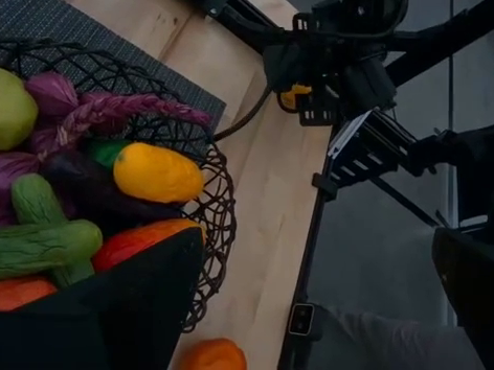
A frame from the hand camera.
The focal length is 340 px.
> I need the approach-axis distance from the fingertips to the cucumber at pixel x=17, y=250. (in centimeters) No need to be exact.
Still 11cm.
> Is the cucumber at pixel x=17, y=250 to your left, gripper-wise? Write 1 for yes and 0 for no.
1
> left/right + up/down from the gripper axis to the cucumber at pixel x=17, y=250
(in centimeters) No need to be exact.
Go 20cm to the left and 7cm down.
